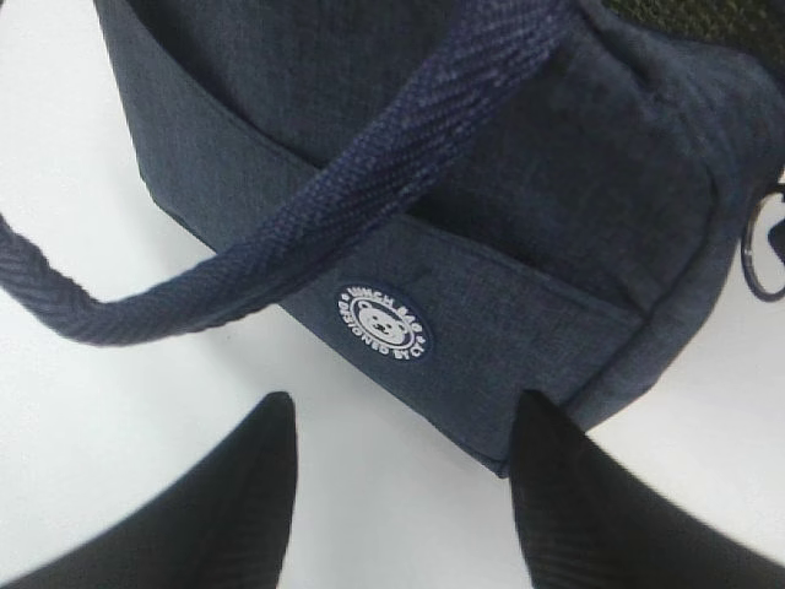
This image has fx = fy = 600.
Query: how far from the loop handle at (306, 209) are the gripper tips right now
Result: 0.049 meters, roughly.
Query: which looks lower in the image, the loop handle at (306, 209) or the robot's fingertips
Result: In the image, the robot's fingertips appear lower than the loop handle at (306, 209).
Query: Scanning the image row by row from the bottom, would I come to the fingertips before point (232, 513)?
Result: No.
